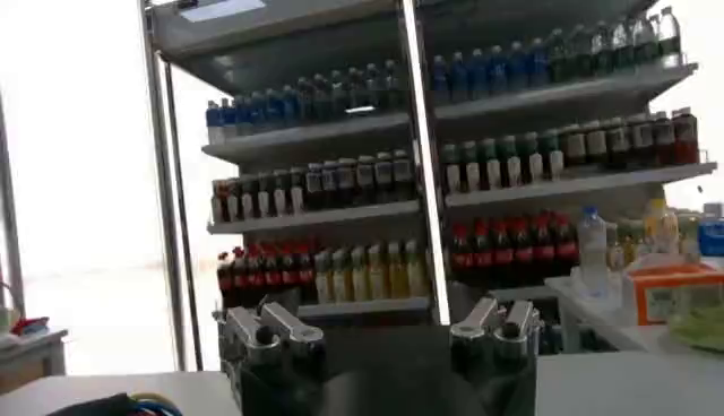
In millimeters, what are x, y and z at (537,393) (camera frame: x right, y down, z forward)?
(235, 244, 509)

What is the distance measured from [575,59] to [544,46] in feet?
0.387

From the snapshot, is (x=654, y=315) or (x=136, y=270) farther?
(x=136, y=270)

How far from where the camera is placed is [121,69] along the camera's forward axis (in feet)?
7.824

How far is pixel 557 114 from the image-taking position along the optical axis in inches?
60.30

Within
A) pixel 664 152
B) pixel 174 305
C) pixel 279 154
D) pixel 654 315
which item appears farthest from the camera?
pixel 174 305

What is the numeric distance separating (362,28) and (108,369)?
8.533ft

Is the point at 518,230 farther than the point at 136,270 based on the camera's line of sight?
No

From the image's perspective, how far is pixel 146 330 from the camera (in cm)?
236.7

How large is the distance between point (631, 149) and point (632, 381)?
1.064 m

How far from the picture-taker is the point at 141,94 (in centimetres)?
236.1

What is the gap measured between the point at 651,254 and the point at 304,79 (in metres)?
1.343

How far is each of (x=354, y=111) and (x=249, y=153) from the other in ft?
1.701

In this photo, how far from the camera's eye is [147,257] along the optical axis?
7.747 feet

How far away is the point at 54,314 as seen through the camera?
2507 mm

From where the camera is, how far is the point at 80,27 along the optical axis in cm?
243.5

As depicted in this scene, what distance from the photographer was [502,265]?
1346 millimetres

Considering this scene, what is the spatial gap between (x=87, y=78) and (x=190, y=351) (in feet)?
6.193

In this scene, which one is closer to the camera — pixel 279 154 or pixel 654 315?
pixel 654 315

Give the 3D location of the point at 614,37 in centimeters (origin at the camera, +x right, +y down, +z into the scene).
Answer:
(89.8, -64.0, 133.9)

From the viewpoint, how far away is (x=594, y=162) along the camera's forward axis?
4.394ft

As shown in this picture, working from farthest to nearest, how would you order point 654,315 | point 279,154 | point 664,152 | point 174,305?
point 174,305 → point 279,154 → point 664,152 → point 654,315

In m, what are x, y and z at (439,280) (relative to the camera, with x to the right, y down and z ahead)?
(0.244, 0.218, 1.250)
